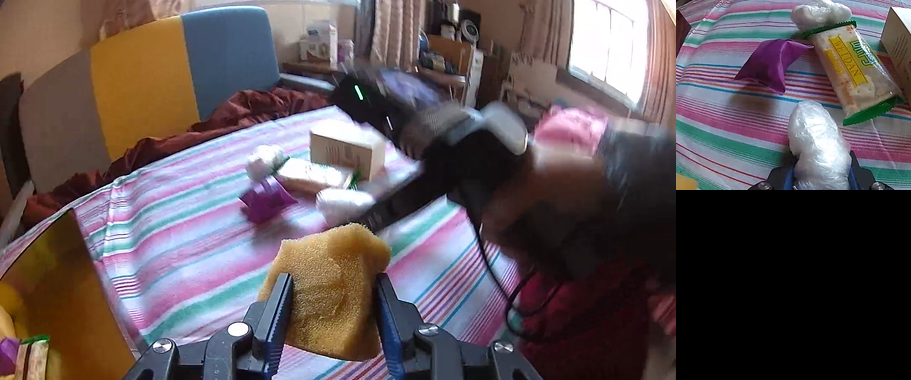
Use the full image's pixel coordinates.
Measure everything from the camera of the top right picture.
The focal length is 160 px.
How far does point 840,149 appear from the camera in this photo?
90mm

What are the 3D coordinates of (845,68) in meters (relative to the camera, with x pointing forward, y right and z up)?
(0.132, 0.044, 0.023)

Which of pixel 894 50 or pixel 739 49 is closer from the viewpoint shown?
pixel 894 50

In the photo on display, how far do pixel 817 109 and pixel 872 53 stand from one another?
0.260 ft

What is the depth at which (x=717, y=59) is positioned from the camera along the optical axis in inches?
7.51

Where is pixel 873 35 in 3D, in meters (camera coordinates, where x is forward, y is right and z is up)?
(0.169, 0.092, 0.075)

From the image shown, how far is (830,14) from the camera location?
0.154 meters

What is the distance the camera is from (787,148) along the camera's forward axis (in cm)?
12.5

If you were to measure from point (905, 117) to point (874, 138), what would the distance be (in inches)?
1.51

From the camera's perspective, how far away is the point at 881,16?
184mm

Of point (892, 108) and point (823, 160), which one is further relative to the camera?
point (892, 108)

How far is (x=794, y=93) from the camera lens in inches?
5.80

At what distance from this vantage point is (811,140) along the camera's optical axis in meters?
0.091

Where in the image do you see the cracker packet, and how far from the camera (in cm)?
(855, 73), 12.7 cm

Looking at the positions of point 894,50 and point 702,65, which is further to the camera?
point 702,65

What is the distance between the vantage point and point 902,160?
3.99 inches

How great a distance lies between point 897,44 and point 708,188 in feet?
0.746

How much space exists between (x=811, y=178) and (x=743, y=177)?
0.221ft
